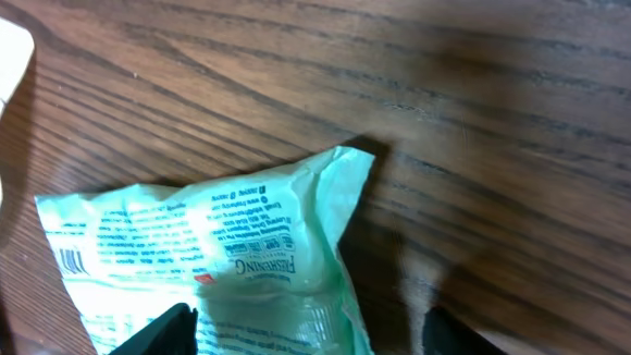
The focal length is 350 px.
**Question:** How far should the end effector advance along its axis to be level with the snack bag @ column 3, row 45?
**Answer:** Estimated 7.0 centimetres.

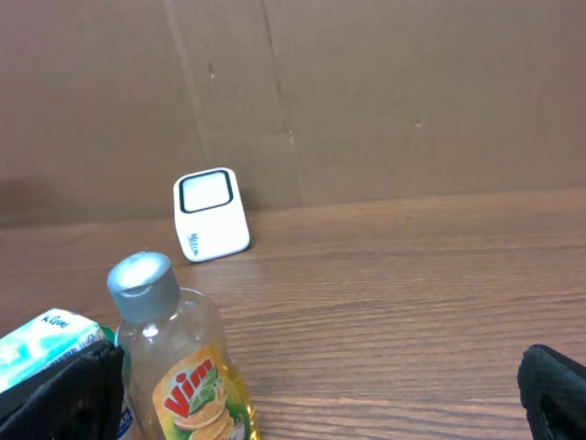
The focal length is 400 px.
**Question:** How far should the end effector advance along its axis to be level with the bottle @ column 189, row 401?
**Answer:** Estimated 8.2 centimetres.

